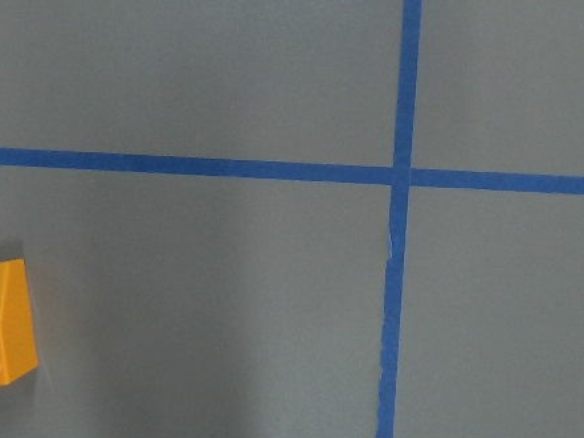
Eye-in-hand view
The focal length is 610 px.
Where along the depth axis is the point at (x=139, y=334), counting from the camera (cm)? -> 34.8
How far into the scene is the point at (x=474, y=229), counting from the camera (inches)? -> 13.6
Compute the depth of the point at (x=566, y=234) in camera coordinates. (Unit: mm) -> 345
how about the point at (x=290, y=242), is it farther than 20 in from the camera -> nope
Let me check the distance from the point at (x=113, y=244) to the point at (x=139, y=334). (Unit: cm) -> 5.4
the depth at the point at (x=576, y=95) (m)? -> 0.342
